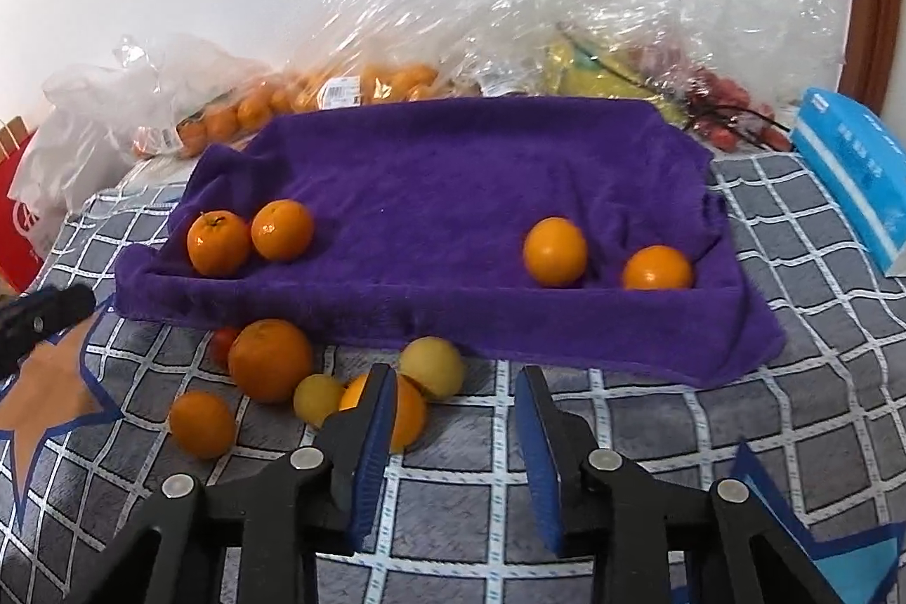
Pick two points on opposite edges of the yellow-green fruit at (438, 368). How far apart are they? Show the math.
Real span ≈ 2.9 cm
Opposite edges: (409, 344), (461, 388)
Apparent span = sqrt((461 - 409)^2 + (388 - 344)^2) = 68 px
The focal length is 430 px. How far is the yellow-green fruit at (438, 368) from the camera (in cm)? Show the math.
Depth = focal length * real span / apparent span = 430 * 2.9 / 68 = 18.3 cm
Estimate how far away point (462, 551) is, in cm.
13.4
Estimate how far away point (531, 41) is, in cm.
34.8
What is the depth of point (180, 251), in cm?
24.1
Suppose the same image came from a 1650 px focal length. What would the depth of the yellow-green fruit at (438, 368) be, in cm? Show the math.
Depth = focal length * real span / apparent span = 1650 * 2.9 / 68 = 70.4 cm
